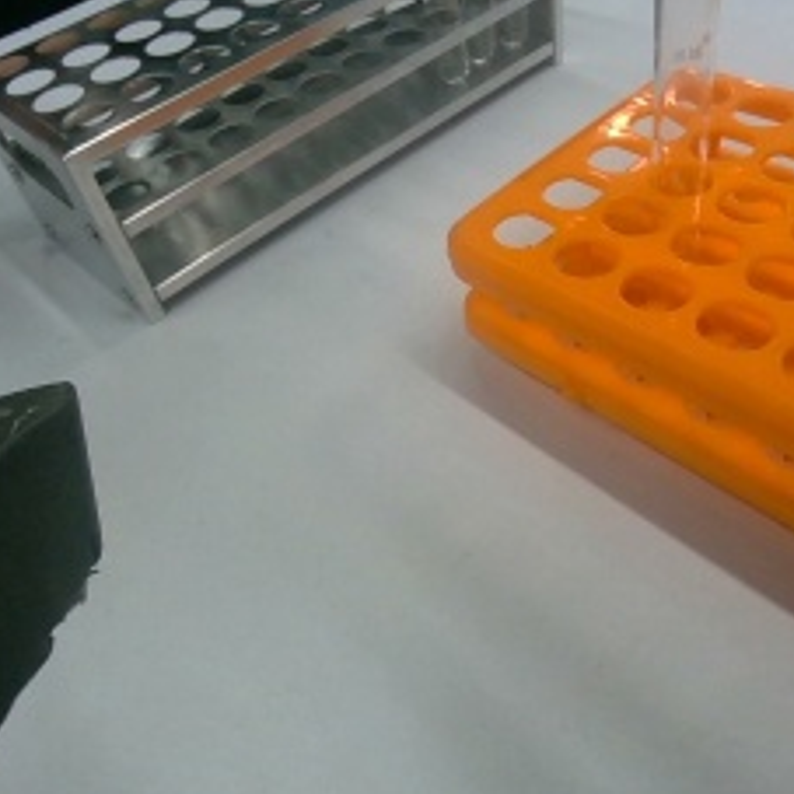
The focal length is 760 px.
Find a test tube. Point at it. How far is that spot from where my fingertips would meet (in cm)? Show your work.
Where the fingertips would meet: at (475, 456), depth ≈ 11.2 cm
Test tube: at (690, 47), depth ≈ 18.5 cm
Ahead = object depth - fingertip depth = 18.5 - 11.2 = 7.3 cm
Right of the fingertips ≈ 5.9 cm
Down from the fingertips ≈ -9.6 cm
Distance = sqrt(ahead^2 + right^2 + down^2) = sqrt(7.3^2 + 5.9^2 + (-9.6)^2) = 13.4 cm
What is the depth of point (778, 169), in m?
0.223
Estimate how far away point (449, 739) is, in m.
0.176
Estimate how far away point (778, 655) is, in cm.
17.7
